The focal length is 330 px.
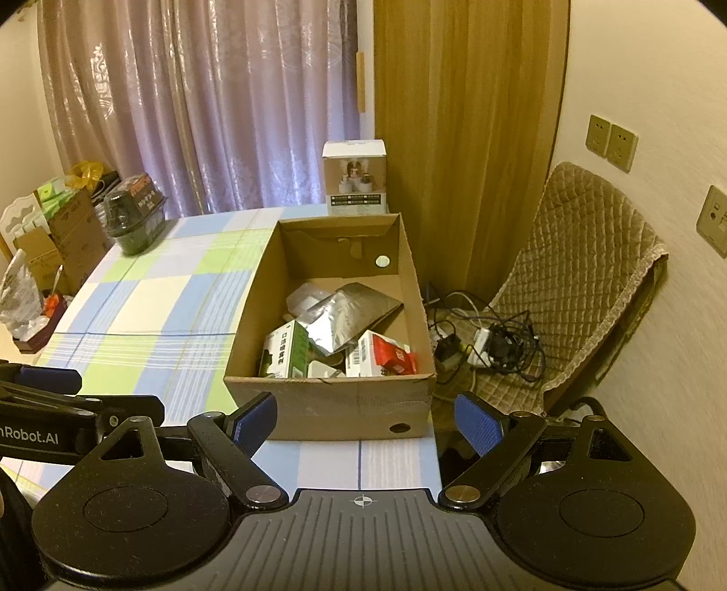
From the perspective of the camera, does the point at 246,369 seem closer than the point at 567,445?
No

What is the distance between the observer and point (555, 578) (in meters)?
0.033

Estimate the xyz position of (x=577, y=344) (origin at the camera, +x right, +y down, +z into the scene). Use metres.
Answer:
(0.457, 0.062, 0.612)

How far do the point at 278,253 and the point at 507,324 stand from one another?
0.666 meters

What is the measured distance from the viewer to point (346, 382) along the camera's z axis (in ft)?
1.018

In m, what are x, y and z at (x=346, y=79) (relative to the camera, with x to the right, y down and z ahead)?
(-0.057, -1.031, 1.239)

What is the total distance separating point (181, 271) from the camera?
665 mm

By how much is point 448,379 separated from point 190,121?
1546mm

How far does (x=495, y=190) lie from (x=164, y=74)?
1494mm

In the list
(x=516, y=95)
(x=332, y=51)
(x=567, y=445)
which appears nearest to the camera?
(x=567, y=445)

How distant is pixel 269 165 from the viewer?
1.543 m

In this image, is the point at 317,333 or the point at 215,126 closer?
the point at 317,333

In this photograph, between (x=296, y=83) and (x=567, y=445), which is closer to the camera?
(x=567, y=445)

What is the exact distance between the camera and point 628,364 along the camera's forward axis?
1.775 ft

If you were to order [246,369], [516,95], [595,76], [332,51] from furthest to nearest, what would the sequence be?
[332,51]
[516,95]
[595,76]
[246,369]

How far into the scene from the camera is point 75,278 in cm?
104.7

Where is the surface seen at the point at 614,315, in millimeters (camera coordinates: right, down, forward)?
(473, 0, 508)

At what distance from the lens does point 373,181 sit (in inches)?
26.13

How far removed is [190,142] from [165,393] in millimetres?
1400

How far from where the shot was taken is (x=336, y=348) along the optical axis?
439mm

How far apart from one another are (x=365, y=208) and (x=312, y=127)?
0.977 meters

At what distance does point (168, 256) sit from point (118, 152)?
3.997 feet

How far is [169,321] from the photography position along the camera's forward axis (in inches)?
21.98
